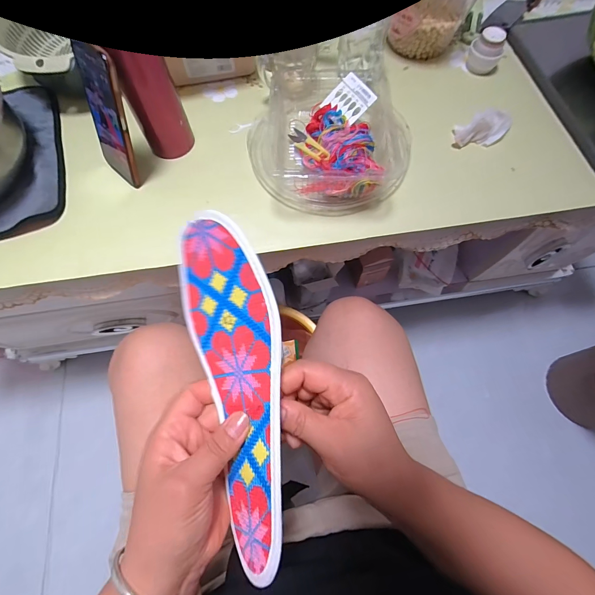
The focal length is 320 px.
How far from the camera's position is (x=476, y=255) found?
2.446ft

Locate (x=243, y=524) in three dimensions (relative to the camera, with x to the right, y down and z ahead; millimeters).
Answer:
(-37, 158, 223)

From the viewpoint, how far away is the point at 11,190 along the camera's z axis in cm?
45.2

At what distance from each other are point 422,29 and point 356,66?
0.118m

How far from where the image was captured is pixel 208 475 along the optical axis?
0.207 metres

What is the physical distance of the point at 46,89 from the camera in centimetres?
54.0

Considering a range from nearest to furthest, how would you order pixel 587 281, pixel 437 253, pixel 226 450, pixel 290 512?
pixel 226 450 → pixel 290 512 → pixel 437 253 → pixel 587 281

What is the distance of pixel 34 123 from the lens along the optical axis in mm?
506

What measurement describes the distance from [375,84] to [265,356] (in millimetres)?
472

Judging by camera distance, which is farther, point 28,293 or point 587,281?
point 587,281

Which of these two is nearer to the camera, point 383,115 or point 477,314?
point 383,115

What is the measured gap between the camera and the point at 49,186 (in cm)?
45.6

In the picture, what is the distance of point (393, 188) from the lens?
1.510ft

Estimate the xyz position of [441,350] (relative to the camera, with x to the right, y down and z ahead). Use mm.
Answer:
(508, 187, 1130)

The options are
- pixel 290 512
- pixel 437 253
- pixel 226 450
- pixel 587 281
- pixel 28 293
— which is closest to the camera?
pixel 226 450

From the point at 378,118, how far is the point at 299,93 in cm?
15.1

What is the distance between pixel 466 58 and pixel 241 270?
60.6cm

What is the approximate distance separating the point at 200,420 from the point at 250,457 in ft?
0.176

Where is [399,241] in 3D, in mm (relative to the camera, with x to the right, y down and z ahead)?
(151, -83, 473)

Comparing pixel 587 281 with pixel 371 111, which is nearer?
pixel 371 111

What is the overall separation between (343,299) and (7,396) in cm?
94.3

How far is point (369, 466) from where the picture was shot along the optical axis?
0.212 meters

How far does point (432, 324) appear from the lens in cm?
113.6
